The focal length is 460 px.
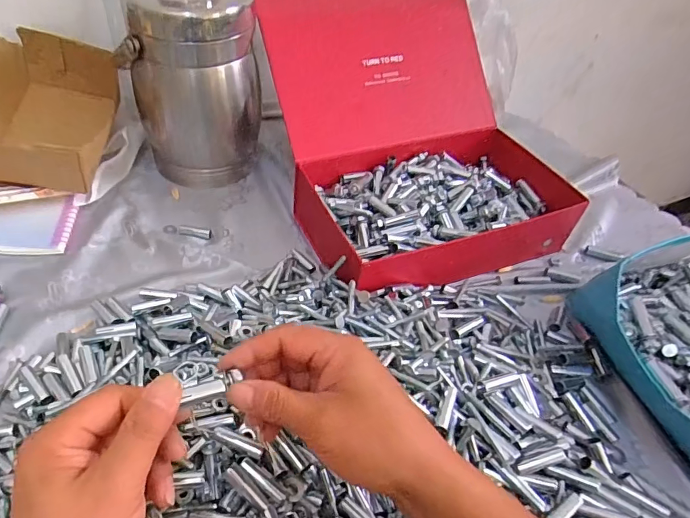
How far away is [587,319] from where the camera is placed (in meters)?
0.500

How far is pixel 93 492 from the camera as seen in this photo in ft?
0.647

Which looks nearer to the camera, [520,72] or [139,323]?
[139,323]

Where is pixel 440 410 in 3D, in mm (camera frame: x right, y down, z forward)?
(79, 129, 387)

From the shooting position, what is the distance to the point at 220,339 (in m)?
0.389

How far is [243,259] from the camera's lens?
1.776 feet

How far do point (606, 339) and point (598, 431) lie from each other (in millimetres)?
91

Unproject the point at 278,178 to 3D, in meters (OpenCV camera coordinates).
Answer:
(-0.099, -0.115, 0.663)

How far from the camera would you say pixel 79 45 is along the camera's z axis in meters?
0.588

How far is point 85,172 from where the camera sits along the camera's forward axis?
527 mm

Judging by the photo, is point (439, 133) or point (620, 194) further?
point (620, 194)

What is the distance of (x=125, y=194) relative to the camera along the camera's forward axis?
0.590m

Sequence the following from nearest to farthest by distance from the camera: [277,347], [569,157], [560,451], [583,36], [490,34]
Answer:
[277,347], [560,451], [490,34], [569,157], [583,36]

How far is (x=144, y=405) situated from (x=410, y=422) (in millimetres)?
148

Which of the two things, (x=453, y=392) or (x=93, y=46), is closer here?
(x=453, y=392)

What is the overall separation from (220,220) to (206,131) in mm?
116

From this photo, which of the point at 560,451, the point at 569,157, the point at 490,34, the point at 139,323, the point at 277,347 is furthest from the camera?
the point at 569,157

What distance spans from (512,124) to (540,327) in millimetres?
451

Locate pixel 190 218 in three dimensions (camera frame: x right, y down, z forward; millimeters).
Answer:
(-200, -52, 574)

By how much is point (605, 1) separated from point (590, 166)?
505 millimetres

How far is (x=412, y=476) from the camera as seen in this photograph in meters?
0.245

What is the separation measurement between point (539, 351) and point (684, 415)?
0.128 metres

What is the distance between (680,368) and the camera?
41.7 centimetres
